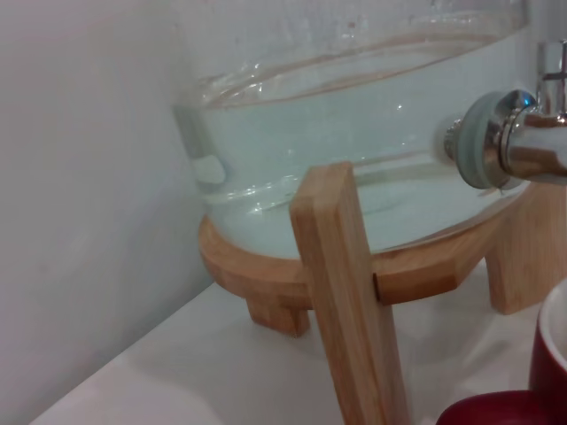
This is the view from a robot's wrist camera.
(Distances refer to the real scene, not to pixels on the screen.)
point-to-point distance the spot at pixel x=184, y=204–the spot at pixel x=65, y=105: 4.5 inches
point-to-point distance the spot at pixel x=447, y=141–the faucet at x=514, y=142: 0.9 inches
point-to-point distance the spot at pixel x=261, y=318–the spot at pixel x=353, y=240: 7.7 inches
point-to-point distance the spot at pixel x=221, y=192–the spot at pixel x=404, y=275: 3.3 inches
the spot at pixel x=221, y=192 compared to the faucet at x=514, y=142, nearer: the faucet at x=514, y=142
